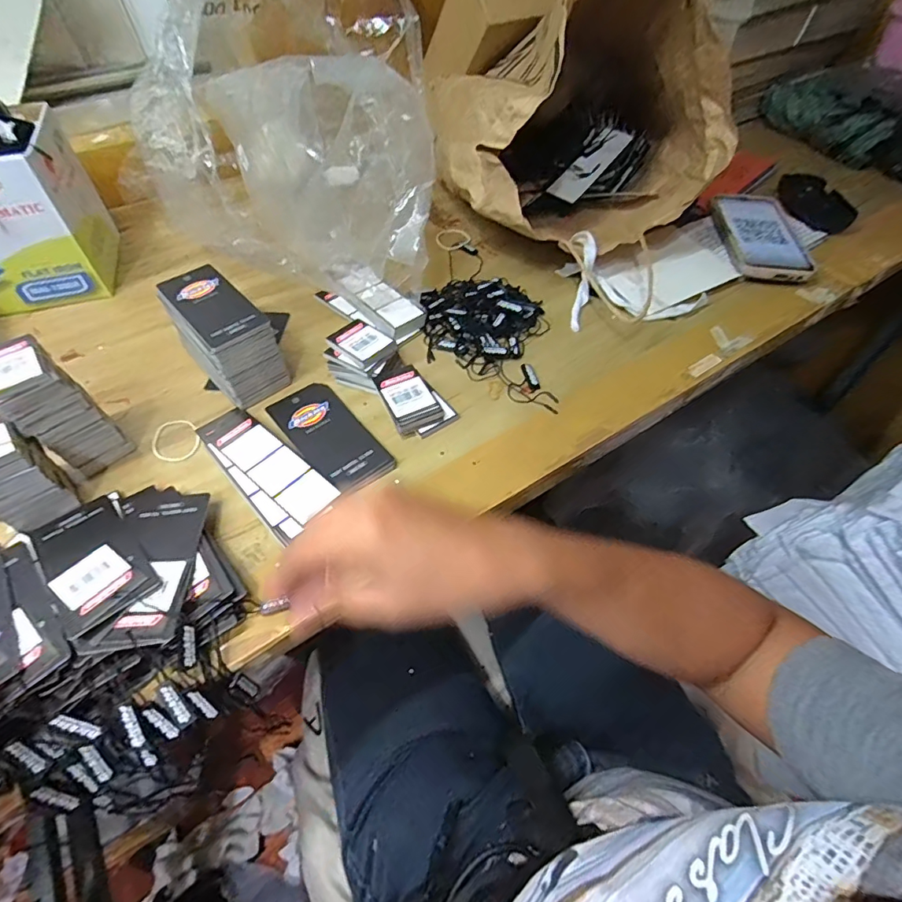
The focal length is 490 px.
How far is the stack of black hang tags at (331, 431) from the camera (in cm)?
38.7
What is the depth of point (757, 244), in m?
0.536
